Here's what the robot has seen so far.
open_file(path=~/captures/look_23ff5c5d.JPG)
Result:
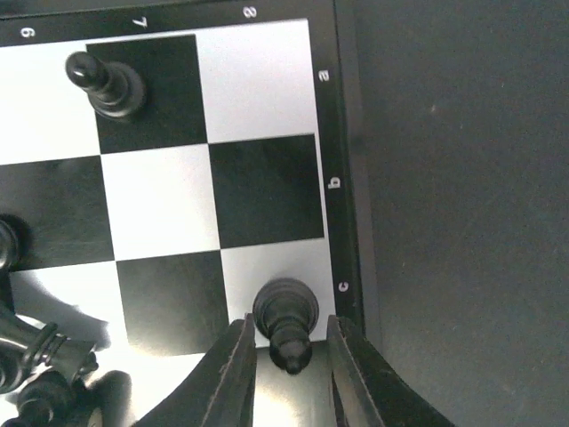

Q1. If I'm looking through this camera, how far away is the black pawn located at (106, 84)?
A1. approximately 8.4 cm

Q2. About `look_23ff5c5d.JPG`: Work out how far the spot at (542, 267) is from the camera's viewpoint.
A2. approximately 12.6 cm

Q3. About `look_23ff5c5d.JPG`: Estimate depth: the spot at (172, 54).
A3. approximately 10.0 cm

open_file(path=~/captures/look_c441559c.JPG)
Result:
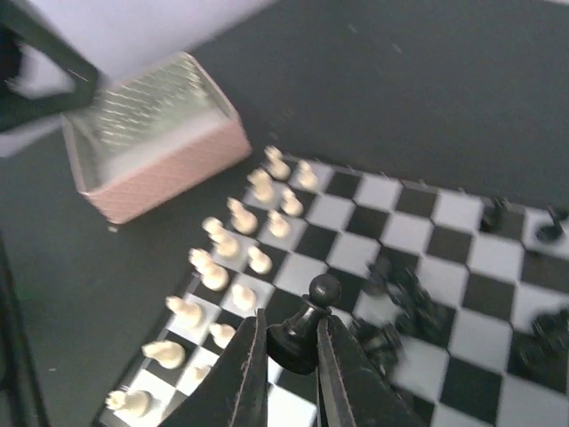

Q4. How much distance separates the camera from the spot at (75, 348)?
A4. approximately 29.2 cm

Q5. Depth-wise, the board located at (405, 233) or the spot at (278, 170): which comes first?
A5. the board located at (405, 233)

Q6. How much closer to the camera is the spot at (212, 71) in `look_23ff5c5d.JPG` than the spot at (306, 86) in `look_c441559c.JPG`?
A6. 33.4 cm

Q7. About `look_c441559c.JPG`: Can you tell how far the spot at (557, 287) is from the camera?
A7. approximately 22.8 cm

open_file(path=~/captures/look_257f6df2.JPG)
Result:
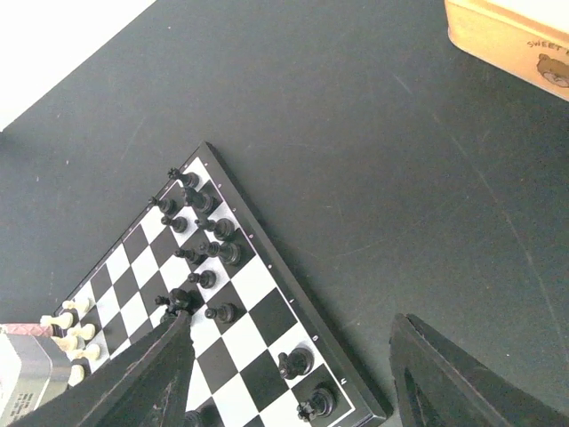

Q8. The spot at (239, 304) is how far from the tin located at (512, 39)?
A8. approximately 25.2 cm

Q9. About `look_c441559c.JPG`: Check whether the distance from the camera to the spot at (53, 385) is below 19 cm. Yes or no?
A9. no

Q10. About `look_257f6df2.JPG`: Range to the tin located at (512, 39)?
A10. approximately 20.1 cm

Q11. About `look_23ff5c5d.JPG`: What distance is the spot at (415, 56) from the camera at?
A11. approximately 11.8 cm

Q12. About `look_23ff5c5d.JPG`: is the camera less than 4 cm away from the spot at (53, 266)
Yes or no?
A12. no

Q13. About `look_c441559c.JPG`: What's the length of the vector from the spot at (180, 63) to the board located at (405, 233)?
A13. approximately 35.7 cm

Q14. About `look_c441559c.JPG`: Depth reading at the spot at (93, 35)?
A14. approximately 52.6 cm

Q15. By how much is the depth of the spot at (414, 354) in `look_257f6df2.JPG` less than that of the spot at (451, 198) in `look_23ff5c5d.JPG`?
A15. 4.5 cm

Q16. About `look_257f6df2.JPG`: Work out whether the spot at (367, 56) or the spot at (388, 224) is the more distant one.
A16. the spot at (367, 56)

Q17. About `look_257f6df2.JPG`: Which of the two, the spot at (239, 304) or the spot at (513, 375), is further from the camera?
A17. the spot at (239, 304)

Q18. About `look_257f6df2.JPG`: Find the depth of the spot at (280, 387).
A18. approximately 23.9 cm

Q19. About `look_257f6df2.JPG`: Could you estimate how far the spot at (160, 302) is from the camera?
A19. approximately 29.2 cm

